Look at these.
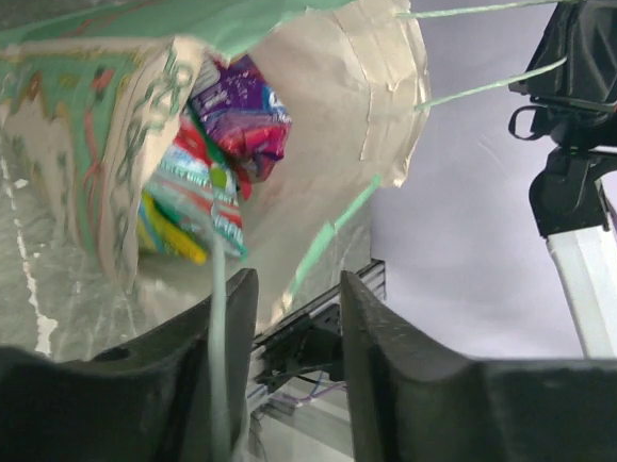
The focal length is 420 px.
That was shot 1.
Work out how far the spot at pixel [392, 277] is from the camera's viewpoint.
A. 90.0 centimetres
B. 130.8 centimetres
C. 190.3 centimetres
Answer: A.
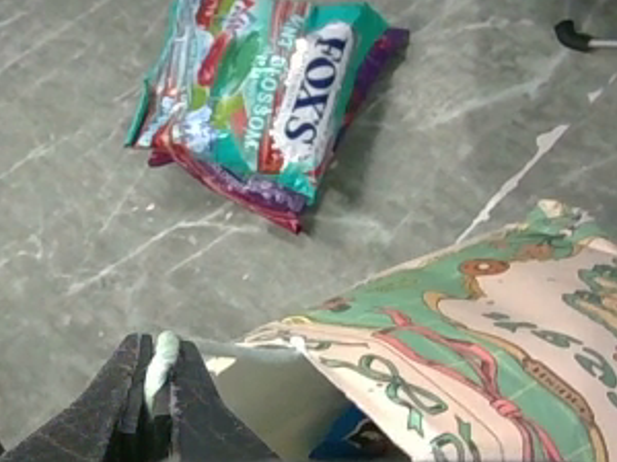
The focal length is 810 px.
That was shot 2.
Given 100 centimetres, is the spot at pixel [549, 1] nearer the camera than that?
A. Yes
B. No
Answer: A.
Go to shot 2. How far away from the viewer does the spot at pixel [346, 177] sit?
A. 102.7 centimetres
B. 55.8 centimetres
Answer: B.
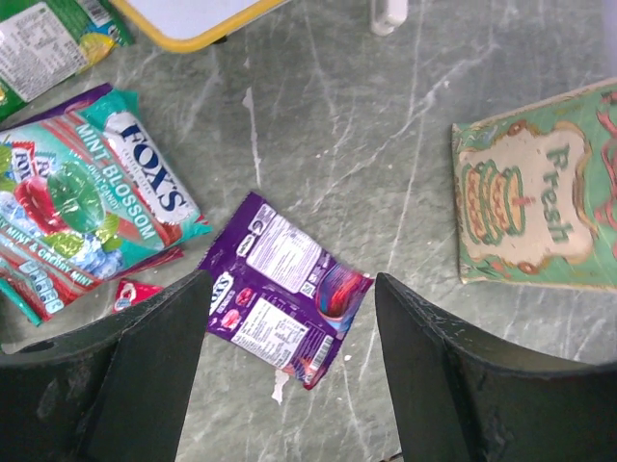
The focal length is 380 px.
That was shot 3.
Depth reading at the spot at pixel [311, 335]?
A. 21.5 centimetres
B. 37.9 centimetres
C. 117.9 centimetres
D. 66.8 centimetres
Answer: B.
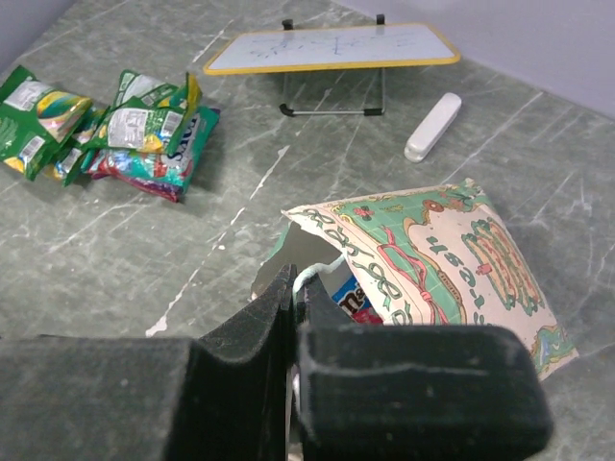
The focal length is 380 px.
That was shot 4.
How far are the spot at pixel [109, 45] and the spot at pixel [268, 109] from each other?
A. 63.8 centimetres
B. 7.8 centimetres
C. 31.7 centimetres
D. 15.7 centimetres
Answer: C.
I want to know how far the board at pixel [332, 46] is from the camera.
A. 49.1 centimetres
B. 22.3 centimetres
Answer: A.
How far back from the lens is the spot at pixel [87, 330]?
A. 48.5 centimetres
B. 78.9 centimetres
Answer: A.
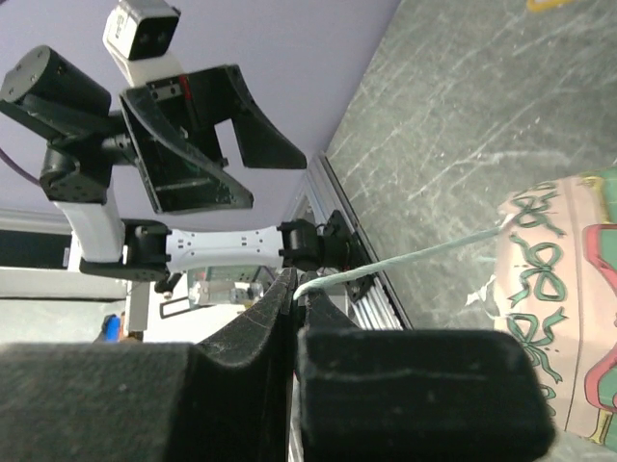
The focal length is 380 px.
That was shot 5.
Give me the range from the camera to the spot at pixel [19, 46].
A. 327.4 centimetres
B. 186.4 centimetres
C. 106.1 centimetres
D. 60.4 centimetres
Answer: D.
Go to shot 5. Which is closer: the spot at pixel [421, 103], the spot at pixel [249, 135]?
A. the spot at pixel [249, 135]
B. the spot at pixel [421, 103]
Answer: A.
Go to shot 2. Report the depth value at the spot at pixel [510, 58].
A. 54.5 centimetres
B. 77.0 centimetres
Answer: A.
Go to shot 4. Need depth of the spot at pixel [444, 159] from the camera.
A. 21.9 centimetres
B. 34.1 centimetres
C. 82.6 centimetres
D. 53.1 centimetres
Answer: D.
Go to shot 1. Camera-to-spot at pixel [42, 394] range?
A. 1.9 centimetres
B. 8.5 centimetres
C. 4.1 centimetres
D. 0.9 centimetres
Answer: C.
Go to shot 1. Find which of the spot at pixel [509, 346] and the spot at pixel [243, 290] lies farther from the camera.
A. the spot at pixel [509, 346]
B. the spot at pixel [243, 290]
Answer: A.
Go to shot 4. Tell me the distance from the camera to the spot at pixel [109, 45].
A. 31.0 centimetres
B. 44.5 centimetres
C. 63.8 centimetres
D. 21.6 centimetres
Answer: C.
